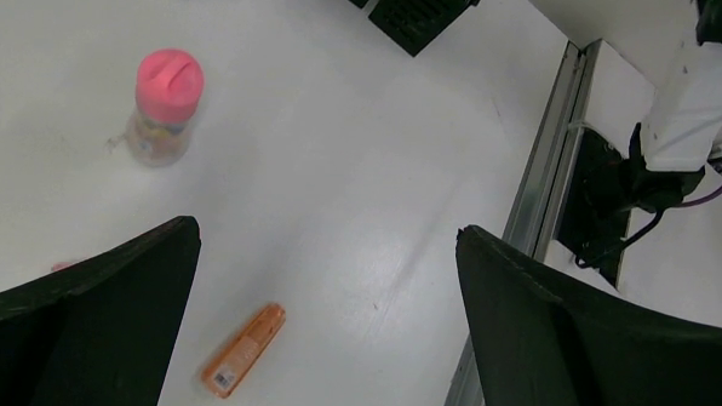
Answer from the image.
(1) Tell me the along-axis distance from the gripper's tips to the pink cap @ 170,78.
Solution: 157mm forward.
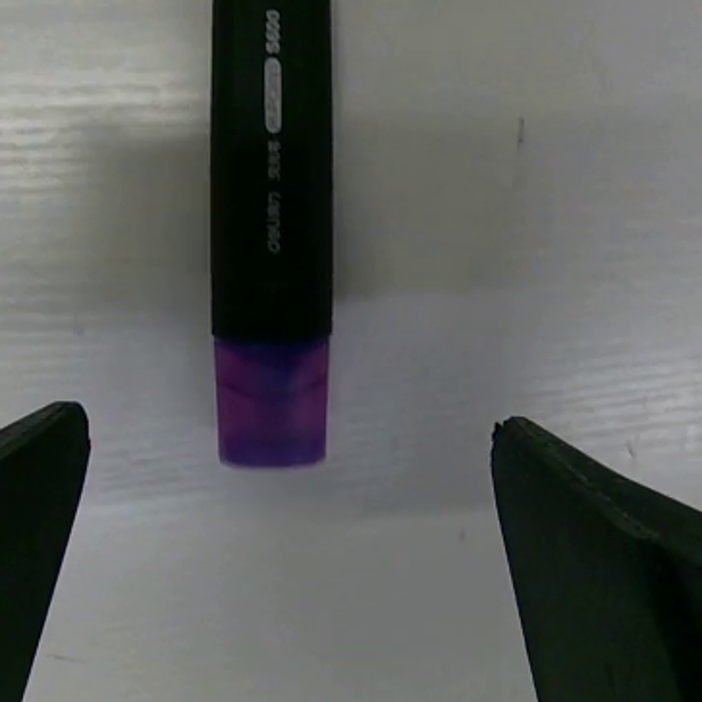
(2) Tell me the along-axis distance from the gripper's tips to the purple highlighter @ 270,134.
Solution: 51mm forward.
